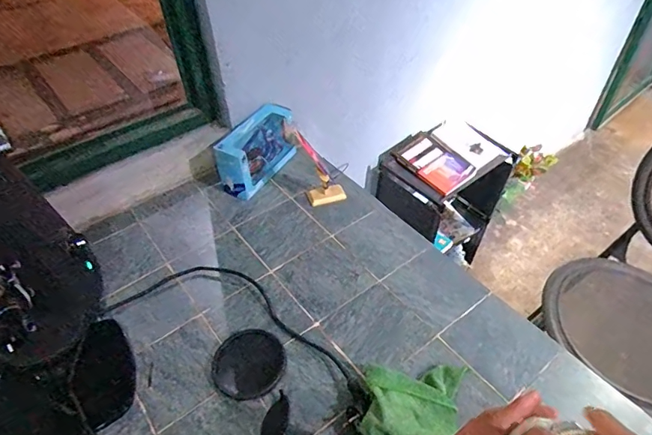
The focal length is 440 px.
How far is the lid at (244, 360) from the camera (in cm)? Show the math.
Edge pixels: (210, 365), (286, 365)
Real size ≈ 12.4 cm
Apparent size = 286 − 210 = 76 px
Distance from the camera = focal length × real size / apparent size = 440 × 12.4 / 76 = 71.8 cm
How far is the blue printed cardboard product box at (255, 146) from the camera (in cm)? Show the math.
Edge pixels: (219, 178), (292, 116)
Real size ≈ 22.5 cm
Apparent size = √((292 − 219)² + (178 − 116)²) = 96 px
Distance from the camera = focal length × real size / apparent size = 440 × 22.5 / 96 = 103.1 cm
